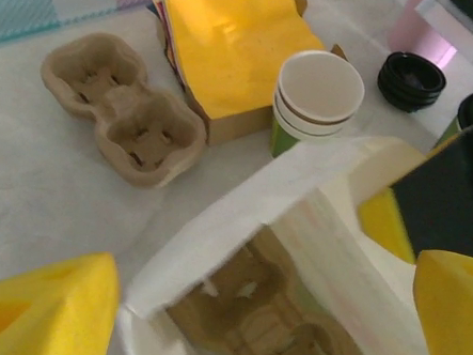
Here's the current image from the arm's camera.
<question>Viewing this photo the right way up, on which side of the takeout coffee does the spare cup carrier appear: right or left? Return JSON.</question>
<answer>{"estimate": "left"}</answer>
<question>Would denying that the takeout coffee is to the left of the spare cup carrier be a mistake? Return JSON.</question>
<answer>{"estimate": "no"}</answer>
